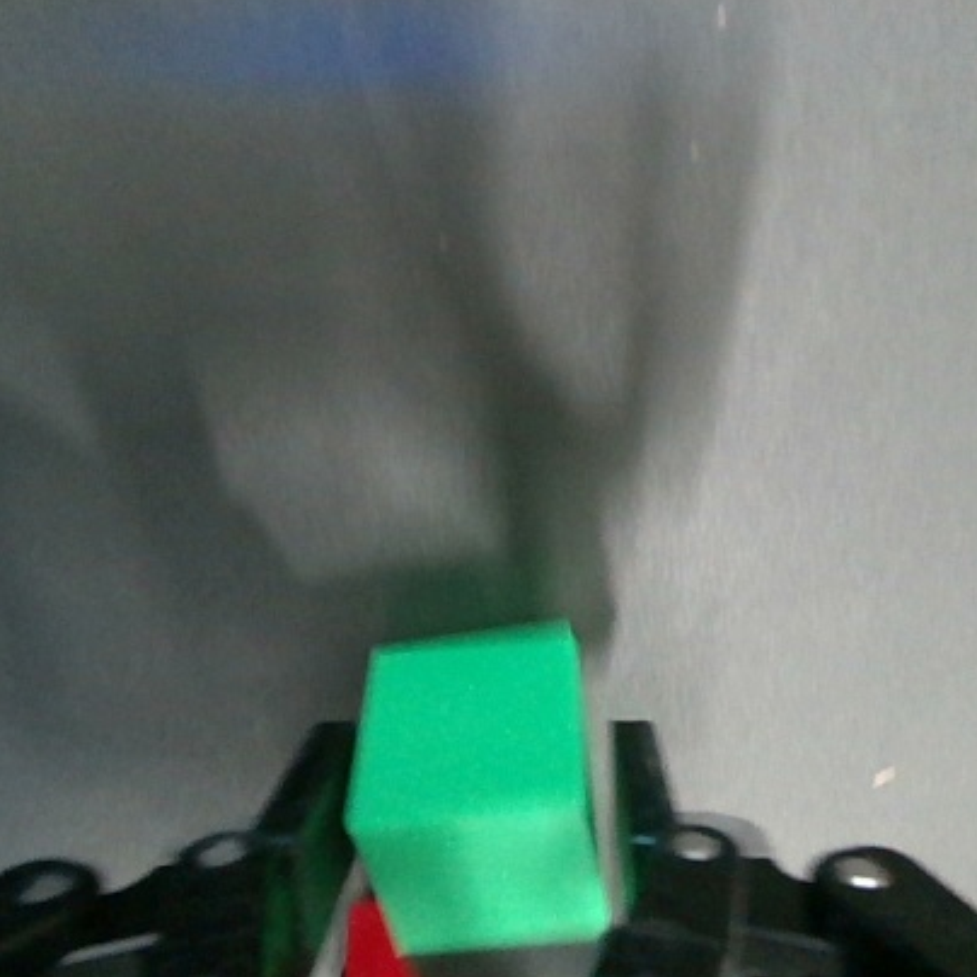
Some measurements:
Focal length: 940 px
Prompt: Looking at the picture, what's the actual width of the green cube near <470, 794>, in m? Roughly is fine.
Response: 0.03 m

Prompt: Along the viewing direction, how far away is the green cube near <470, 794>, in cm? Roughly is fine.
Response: 13 cm

